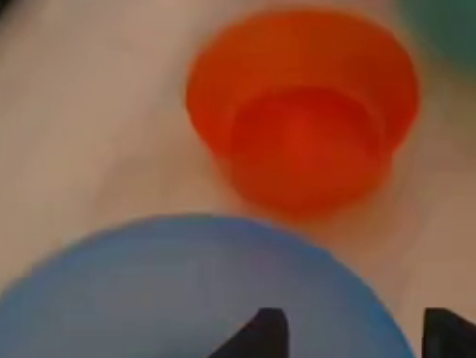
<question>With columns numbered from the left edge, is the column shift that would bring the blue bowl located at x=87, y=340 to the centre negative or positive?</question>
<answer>Positive</answer>
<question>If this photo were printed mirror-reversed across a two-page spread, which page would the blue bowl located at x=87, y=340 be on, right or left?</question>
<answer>Right</answer>
